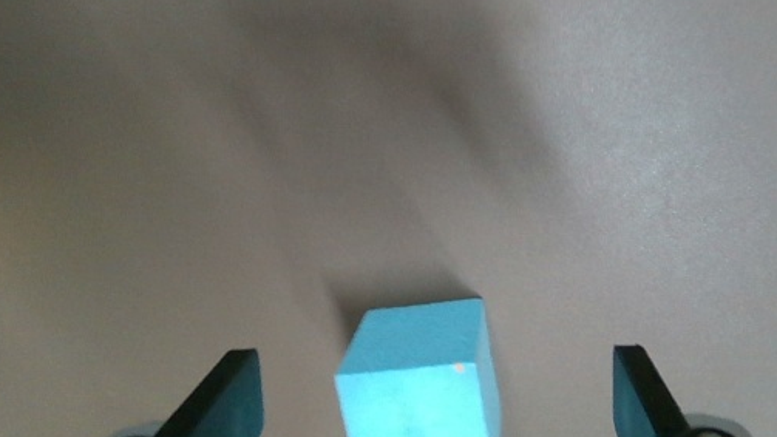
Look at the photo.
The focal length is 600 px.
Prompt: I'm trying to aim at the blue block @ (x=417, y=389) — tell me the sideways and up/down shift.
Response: 1 cm to the left and 5 cm down

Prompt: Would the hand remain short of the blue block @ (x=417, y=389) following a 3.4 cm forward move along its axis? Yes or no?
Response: Yes

